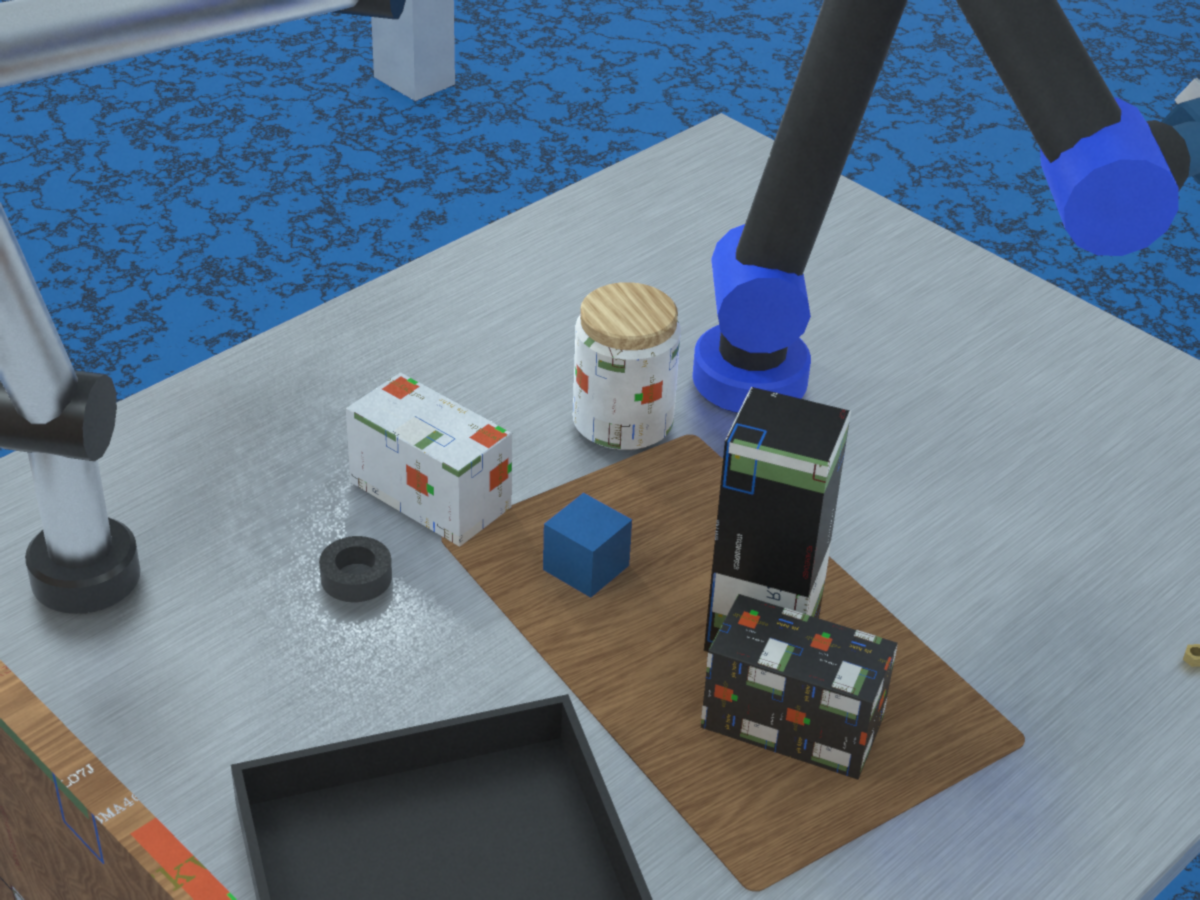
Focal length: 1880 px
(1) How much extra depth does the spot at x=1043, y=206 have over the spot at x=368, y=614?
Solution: Approximately 2.20 meters
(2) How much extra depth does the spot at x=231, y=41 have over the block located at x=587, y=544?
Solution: Approximately 2.61 meters
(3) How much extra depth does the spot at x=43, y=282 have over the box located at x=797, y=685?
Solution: Approximately 2.03 meters
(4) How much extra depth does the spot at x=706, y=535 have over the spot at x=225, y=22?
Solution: Approximately 0.25 meters
